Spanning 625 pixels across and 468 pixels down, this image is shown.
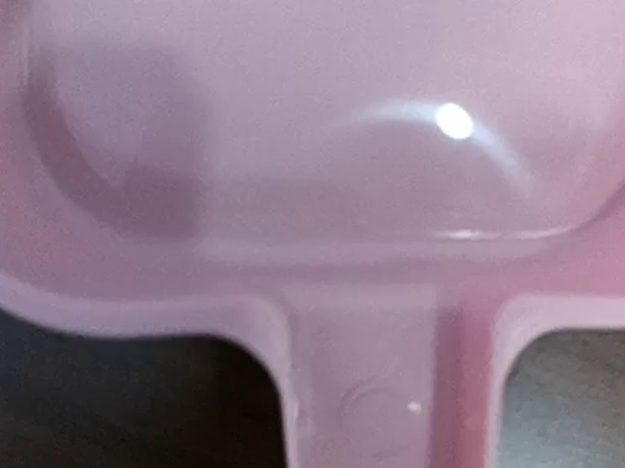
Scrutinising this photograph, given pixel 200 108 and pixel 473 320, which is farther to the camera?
pixel 200 108

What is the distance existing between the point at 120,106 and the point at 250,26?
0.027 metres

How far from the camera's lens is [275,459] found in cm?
9.9

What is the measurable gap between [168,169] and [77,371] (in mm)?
42

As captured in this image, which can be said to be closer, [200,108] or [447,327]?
[447,327]

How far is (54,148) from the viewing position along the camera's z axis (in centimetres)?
9.3

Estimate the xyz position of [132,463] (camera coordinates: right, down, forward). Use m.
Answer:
(-0.037, 0.045, 0.099)

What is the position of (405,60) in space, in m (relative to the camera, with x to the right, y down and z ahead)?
(0.016, -0.031, 0.094)

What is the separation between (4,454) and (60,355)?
0.094 ft

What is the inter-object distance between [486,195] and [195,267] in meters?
0.053

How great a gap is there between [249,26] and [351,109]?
0.94 inches

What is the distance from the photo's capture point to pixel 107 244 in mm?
93

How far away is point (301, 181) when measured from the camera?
95mm

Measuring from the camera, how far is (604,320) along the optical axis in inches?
2.41

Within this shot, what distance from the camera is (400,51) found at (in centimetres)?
9.4

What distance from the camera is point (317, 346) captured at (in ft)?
0.212

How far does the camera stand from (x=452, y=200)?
0.096m

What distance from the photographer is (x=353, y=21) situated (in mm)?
93

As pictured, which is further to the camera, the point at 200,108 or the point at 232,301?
the point at 200,108

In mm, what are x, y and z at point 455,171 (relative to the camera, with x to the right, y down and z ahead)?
(25, -11, 95)

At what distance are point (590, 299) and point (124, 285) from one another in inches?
2.45
